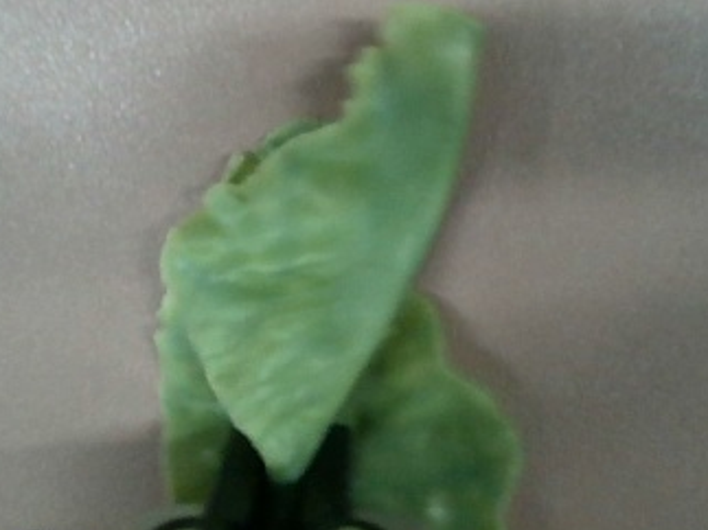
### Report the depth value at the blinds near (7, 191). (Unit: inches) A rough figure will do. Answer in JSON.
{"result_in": null}

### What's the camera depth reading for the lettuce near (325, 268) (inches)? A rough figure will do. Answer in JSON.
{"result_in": 6}

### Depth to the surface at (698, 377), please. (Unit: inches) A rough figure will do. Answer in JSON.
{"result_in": 6}

